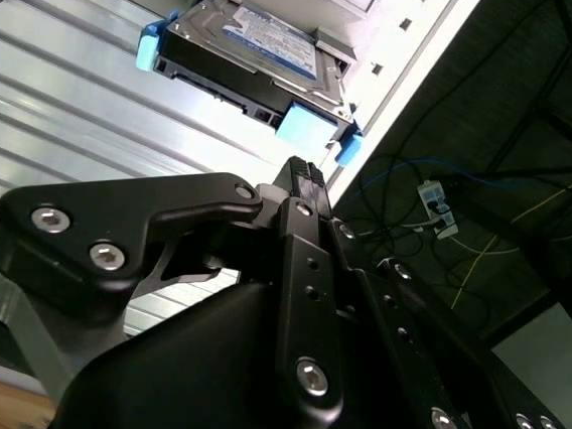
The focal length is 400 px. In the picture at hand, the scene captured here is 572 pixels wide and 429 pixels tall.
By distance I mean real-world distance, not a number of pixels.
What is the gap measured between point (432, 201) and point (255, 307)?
1366 millimetres

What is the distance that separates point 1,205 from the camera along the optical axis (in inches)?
2.69

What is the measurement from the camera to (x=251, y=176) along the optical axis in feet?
1.32

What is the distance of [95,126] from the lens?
14.76 inches

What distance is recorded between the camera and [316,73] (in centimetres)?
23.7

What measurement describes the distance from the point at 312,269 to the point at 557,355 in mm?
1811

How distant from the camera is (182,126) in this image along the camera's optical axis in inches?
14.66

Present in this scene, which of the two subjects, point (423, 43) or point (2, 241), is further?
point (423, 43)

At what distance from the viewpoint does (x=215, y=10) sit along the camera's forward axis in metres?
0.23

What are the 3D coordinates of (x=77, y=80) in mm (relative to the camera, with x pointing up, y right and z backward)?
(121, -189, -350)

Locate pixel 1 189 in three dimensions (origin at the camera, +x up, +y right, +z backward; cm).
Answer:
(2.7, -31.0, -42.0)

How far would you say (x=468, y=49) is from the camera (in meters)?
1.10

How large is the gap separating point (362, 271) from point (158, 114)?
31.6 cm

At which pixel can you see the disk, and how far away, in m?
[256, 47], 0.218 m

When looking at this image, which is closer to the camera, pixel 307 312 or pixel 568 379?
pixel 307 312

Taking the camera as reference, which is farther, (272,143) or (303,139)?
(272,143)

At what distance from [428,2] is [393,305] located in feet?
0.96

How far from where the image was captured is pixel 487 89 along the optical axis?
1.16m
